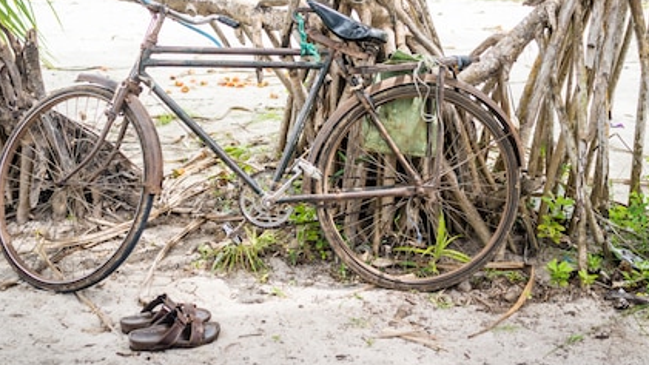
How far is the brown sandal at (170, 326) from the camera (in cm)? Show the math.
Edge pixels: (127, 336), (220, 328)
True span ~ 29.4 cm
Span in pixels = sqrt((220 - 127)**2 + (336 - 328)**2) = 93 px
Focal length ~ 800 px
Depth = focal length * true span / span in pixels = 800 * 29.4 / 93 = 252.9 cm
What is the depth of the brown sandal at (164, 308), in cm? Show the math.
Edge pixels: (119, 324), (208, 310)
True span ~ 29.5 cm
Span in pixels = sqrt((208 - 119)**2 + (324 - 310)**2) = 90 px
Depth = focal length * true span / span in pixels = 800 * 29.5 / 90 = 262.2 cm
